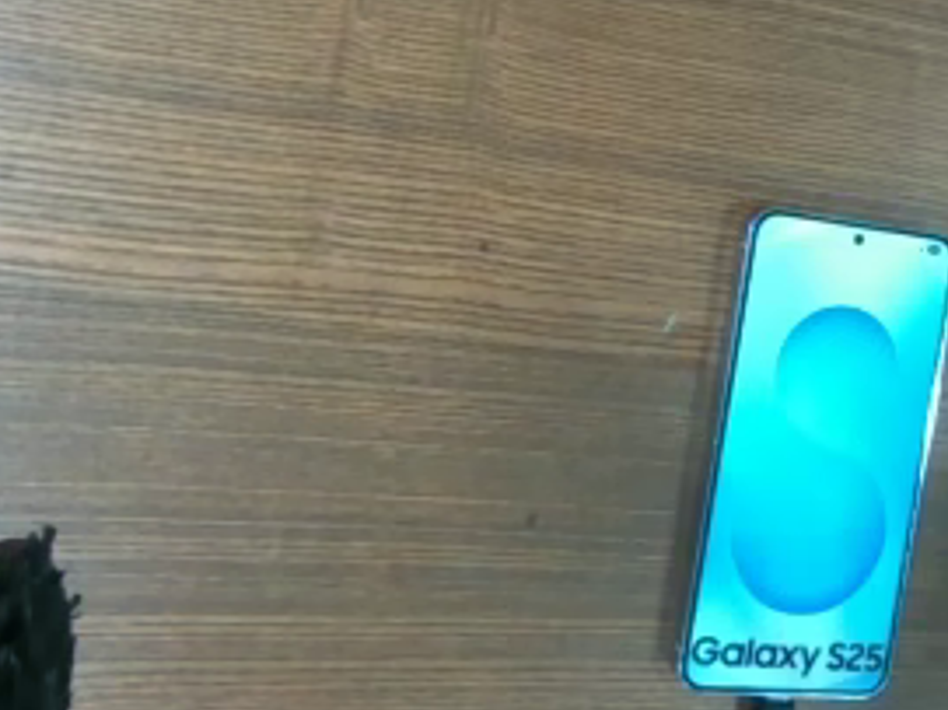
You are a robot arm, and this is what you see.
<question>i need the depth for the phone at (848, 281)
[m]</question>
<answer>0.343 m</answer>
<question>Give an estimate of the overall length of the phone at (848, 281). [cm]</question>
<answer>14.5 cm</answer>
